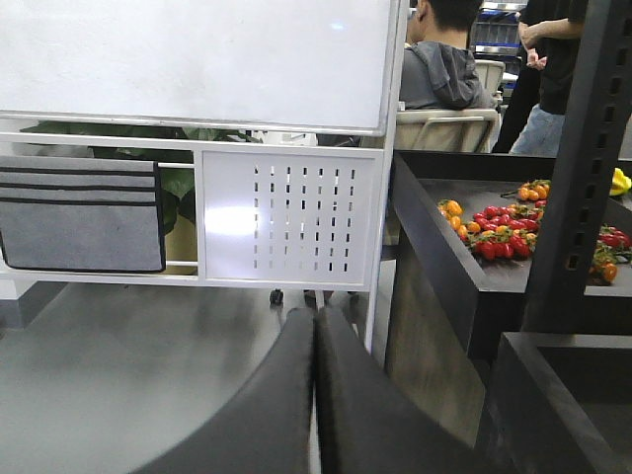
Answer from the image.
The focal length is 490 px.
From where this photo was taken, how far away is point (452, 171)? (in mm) It's 1275 millimeters away.
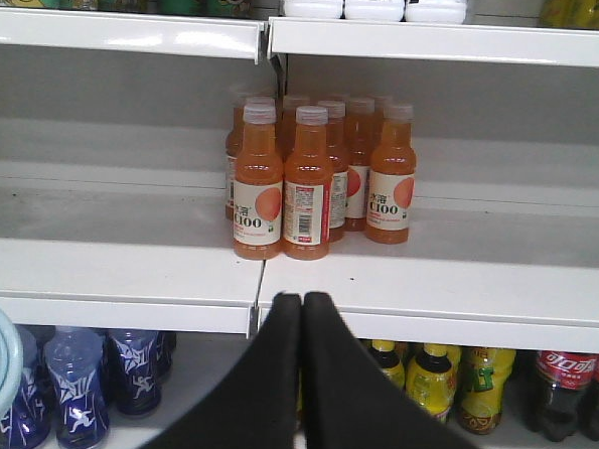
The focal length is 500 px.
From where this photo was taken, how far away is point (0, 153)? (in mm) It's 844 millimeters away.
